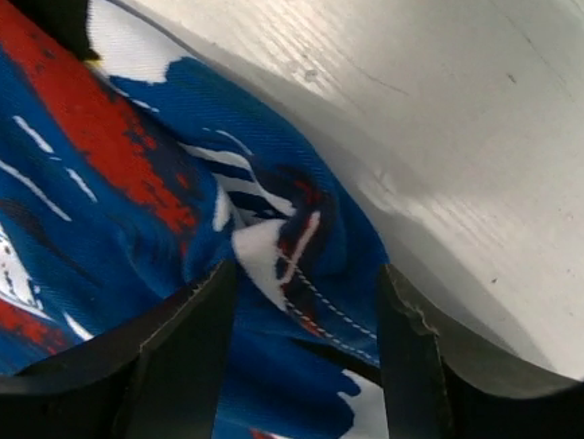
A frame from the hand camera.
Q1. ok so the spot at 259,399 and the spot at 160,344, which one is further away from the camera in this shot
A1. spot at 259,399

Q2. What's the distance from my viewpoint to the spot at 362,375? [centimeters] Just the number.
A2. 17.8

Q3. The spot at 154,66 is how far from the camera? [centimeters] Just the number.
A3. 15.6

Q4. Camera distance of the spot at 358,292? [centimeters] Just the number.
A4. 16.9

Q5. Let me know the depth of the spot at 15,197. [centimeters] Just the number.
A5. 16.8

